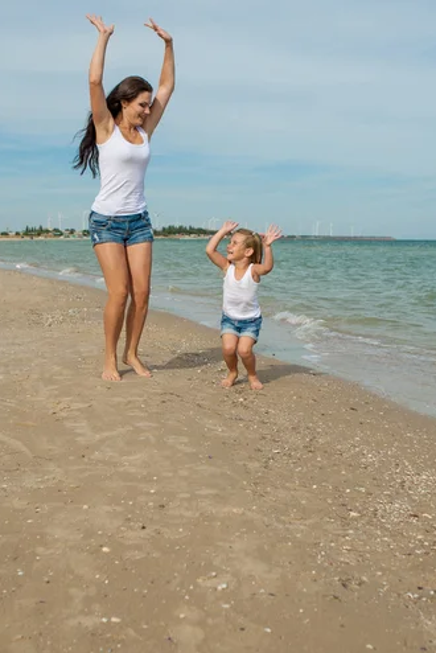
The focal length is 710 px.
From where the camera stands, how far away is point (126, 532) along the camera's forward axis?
2976 millimetres

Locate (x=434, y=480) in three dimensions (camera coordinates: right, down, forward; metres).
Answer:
(1.21, 0.87, 3.98)

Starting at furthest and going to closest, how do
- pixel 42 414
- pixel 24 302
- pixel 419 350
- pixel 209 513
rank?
pixel 24 302 > pixel 419 350 > pixel 42 414 > pixel 209 513

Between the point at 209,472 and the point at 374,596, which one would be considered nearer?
the point at 374,596

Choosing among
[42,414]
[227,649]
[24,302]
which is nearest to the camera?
[227,649]

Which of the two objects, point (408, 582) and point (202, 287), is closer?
point (408, 582)

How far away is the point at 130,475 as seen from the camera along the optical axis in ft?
11.8

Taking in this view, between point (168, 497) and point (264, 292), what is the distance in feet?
45.4

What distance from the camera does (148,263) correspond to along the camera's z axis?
5688 mm

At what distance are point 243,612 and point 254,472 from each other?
1.41 m

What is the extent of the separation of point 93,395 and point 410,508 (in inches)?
95.6

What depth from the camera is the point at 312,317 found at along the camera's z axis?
39.9 feet

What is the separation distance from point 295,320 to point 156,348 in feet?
15.1

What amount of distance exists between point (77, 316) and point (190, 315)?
2552 millimetres

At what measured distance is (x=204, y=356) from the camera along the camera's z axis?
7474 mm

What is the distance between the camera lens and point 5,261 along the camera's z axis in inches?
1342

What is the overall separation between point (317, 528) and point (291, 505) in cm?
26

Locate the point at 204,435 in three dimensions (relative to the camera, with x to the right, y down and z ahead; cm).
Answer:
(-9, 67, 435)

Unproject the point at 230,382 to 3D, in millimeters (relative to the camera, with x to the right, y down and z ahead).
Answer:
(106, 475, 5988)

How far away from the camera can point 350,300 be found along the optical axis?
15316 mm

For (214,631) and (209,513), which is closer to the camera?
(214,631)

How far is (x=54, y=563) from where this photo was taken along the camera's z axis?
2701 millimetres

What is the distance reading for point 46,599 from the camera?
2.46 meters
